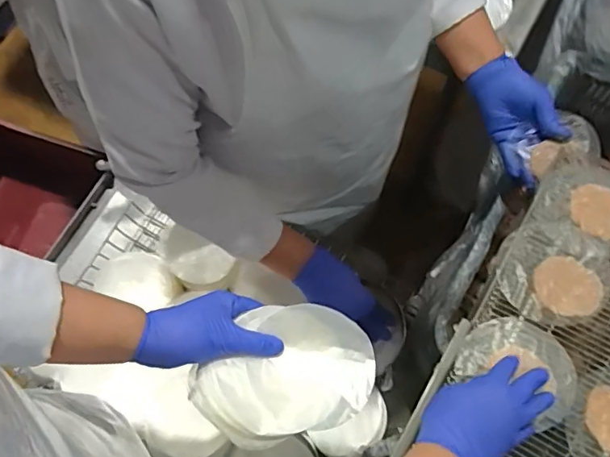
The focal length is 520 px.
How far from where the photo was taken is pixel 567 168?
652 mm

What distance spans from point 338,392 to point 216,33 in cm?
34.0

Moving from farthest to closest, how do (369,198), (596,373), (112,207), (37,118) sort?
(37,118)
(112,207)
(369,198)
(596,373)

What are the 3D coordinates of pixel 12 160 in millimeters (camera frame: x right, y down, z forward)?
(-797, -181, 1429)

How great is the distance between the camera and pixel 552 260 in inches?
23.52

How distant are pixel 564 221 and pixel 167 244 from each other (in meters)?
0.58

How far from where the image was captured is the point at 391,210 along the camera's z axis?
1684 millimetres

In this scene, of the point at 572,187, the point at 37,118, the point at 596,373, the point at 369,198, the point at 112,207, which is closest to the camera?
the point at 596,373

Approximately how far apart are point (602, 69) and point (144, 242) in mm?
782

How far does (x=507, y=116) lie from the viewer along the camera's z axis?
2.411ft

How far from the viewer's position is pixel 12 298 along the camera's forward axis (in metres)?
0.39

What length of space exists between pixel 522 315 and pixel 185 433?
48.5cm

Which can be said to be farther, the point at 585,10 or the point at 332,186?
the point at 585,10

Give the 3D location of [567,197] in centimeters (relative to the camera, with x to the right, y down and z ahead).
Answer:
(31.1, -3.5, 63.2)

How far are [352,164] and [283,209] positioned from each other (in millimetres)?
143

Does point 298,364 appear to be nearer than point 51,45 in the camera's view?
Yes

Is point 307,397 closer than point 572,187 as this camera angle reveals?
Yes

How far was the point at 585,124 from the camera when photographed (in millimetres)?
726

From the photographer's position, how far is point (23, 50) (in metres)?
1.94

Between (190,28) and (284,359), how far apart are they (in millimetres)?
307

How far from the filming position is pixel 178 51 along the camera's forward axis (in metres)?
0.48

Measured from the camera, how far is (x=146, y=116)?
1.777ft

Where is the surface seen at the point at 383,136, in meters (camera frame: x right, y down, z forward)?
(0.103, -0.119, 0.704)
